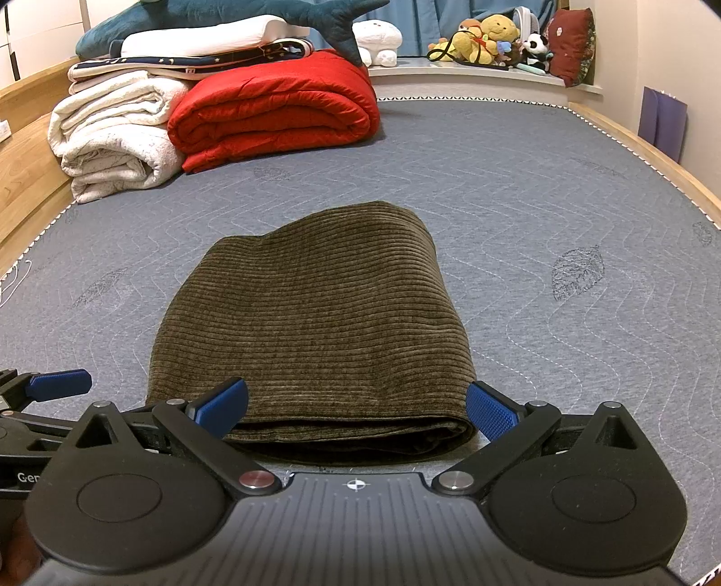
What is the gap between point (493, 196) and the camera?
0.558 m

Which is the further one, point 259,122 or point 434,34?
point 434,34

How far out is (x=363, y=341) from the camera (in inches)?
10.91

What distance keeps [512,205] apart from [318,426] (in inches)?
19.60

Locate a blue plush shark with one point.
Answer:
(216,14)

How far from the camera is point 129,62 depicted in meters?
0.655

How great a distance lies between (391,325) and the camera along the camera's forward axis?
27.8 cm

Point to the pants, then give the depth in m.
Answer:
(311,325), 0.302 m

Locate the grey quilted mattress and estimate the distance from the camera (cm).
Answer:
(563,203), 52.8 cm

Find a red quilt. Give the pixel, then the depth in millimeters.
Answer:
(275, 112), 744 millimeters

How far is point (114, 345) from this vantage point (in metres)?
0.398

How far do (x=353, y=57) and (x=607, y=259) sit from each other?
34.00 inches

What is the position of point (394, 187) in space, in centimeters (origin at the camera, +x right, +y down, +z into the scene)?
(6.8, -22.4, 61.6)

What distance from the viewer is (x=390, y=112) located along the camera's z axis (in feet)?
3.407

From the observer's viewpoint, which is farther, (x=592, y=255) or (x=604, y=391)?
(x=592, y=255)

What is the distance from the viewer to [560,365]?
0.994 ft

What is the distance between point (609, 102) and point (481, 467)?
1.737 meters

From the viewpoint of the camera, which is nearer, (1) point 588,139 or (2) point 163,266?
(2) point 163,266

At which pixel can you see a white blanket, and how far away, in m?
(112, 135), 0.733 m

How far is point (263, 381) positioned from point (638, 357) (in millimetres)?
401

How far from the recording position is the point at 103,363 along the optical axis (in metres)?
0.373

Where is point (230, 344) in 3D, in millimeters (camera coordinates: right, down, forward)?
(-119, 37, 297)
